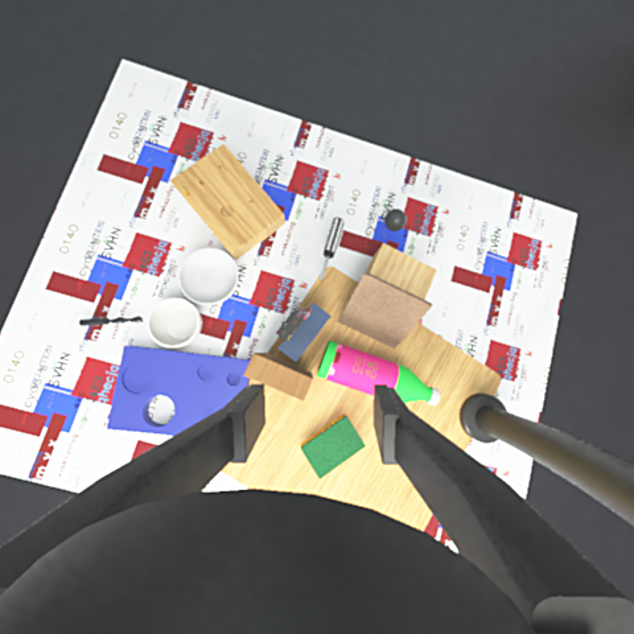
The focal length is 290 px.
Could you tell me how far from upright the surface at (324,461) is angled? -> About 90°
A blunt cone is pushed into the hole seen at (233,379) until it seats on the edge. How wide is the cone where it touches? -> About 23 mm
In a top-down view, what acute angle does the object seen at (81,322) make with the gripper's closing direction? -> About 4°
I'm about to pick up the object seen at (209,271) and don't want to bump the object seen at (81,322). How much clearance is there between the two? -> About 89 mm
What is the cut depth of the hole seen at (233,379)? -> About 8 mm
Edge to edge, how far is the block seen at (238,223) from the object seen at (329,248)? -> About 86 mm
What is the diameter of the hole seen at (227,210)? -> About 23 mm
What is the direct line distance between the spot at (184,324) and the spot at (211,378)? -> About 113 mm
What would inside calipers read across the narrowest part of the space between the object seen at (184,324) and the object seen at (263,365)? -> About 114 mm
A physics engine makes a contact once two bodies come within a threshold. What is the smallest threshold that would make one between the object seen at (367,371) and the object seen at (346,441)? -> About 49 mm
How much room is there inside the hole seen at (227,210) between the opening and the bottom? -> About 7 mm
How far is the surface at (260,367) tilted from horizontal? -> About 0°
